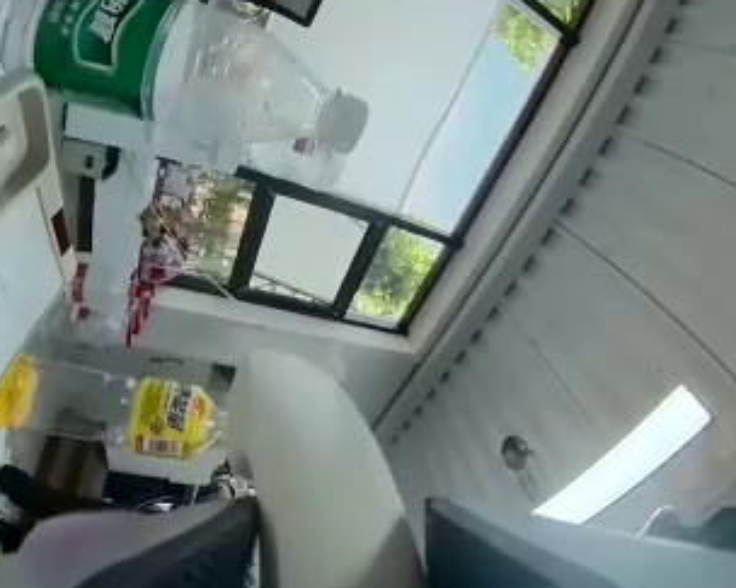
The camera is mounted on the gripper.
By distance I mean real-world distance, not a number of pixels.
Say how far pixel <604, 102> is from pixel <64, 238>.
The direct distance between pixel <604, 102> and pixel <64, 238> works out to 9.3 ft.
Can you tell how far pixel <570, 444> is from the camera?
From the lens, pixel <570, 444> is about 6.5 ft away.
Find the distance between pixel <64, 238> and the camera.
The distance from the camera to pixel <64, 238> is 0.6 ft.
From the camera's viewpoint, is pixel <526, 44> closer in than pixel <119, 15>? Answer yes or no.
No
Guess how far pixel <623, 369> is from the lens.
From the lens, pixel <623, 369> is about 6.0 ft away.
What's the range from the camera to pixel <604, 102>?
Judging by eye, pixel <604, 102> is 6.7 ft from the camera.
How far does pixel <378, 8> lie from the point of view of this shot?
In camera coordinates, pixel <378, 8> has a depth of 6.1 ft.
